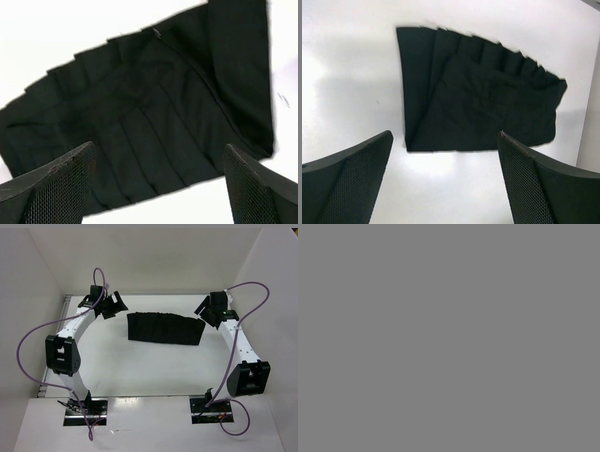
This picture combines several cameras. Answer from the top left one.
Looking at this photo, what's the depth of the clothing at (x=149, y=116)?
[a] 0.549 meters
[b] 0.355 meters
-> b
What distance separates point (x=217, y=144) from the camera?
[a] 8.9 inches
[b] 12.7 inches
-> b
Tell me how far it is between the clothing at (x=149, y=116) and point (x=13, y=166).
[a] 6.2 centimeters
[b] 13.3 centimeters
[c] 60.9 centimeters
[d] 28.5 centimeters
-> d
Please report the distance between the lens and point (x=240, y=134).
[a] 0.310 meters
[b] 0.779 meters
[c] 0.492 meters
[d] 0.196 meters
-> a
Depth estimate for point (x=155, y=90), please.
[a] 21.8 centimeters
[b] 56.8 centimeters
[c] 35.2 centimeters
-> c
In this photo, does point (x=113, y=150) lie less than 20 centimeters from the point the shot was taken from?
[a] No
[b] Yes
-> a
